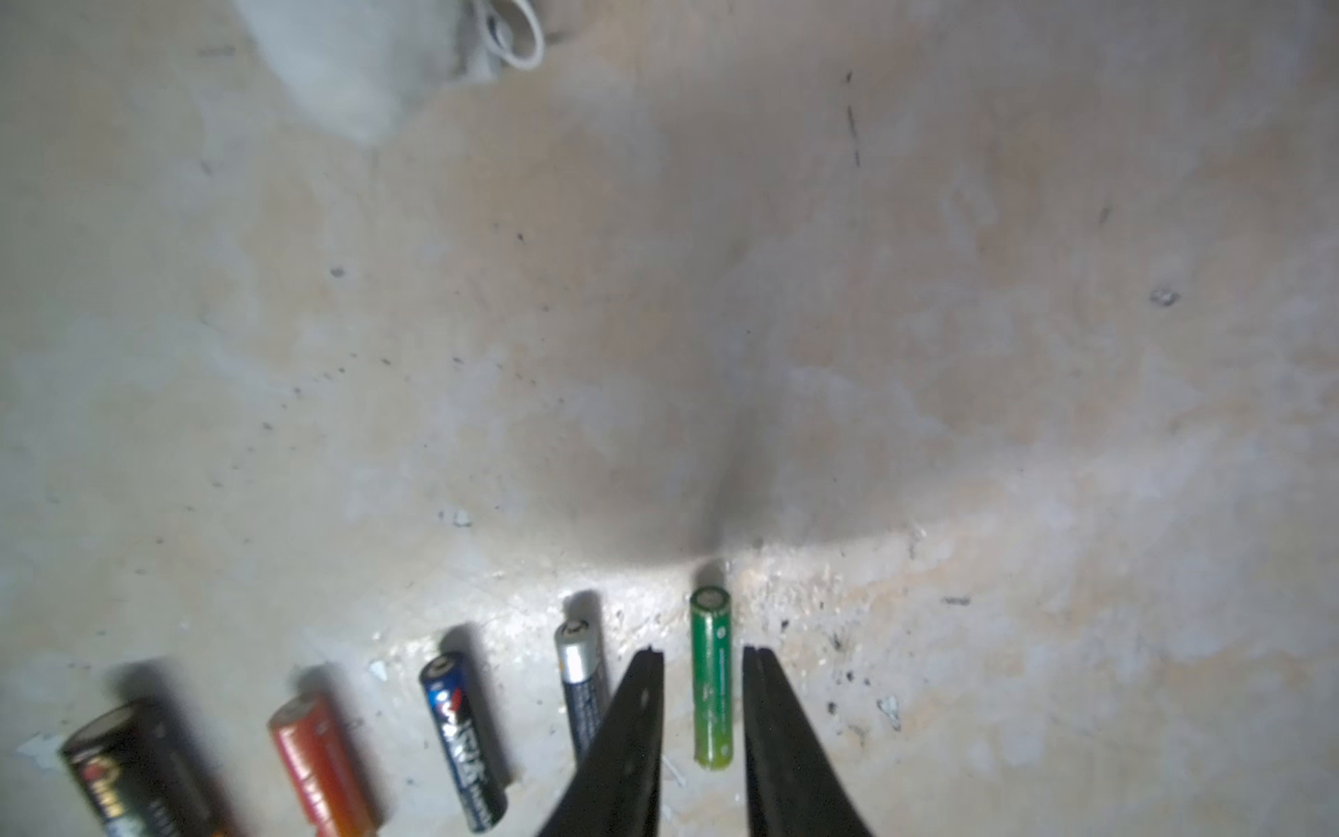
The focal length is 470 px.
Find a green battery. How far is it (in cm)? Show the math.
Position in the image: (710, 689)
Opposite edges: (709, 585), (716, 769)
Apparent size = √((716 − 709)² + (769 − 585)²) = 184 px
Actual size ≈ 4.5 cm
Distance = focal length × actual size ÷ apparent size = 470 × 4.5 ÷ 184 = 11.5 cm
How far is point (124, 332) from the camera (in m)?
0.10
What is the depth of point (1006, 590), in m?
0.12
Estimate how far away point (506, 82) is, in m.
0.09
